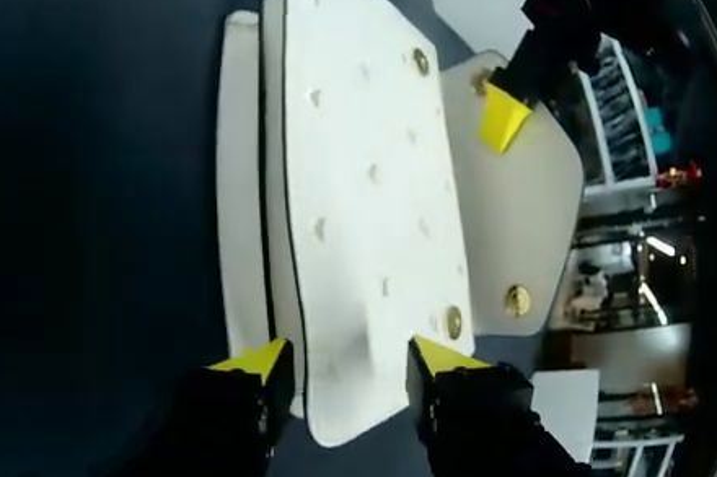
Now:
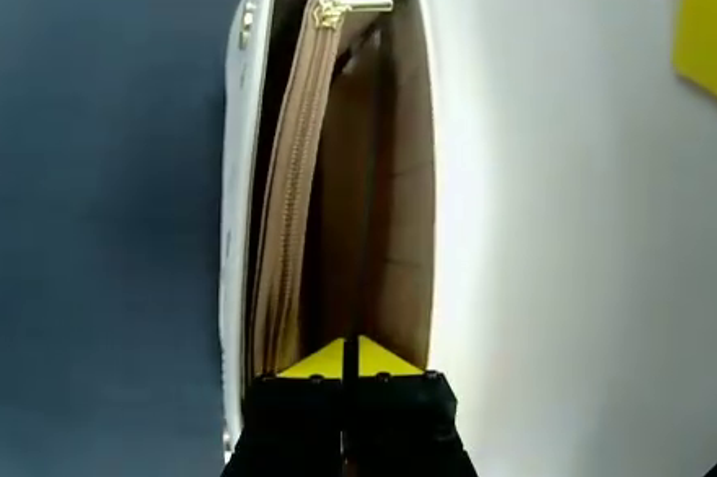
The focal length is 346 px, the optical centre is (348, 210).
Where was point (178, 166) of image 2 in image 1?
[199, 81]
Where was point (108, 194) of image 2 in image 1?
[115, 112]
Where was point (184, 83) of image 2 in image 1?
out of view
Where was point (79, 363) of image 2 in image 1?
[99, 377]
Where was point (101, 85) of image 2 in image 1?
out of view
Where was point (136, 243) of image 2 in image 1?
[159, 174]
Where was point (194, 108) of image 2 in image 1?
[208, 21]
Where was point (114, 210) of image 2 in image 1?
[126, 133]
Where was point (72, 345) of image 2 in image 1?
[84, 351]
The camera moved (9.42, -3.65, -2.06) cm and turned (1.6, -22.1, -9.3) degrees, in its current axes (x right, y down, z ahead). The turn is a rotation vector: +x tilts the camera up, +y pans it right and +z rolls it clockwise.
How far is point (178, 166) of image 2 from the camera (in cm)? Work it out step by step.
Same point in image 1: (199, 81)
Lens distortion: too large to triangulate
Depth ≈ 17.5 cm
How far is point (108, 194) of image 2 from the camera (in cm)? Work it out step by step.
Same point in image 1: (115, 112)
Lens distortion: too large to triangulate
Depth ≈ 15.5 cm
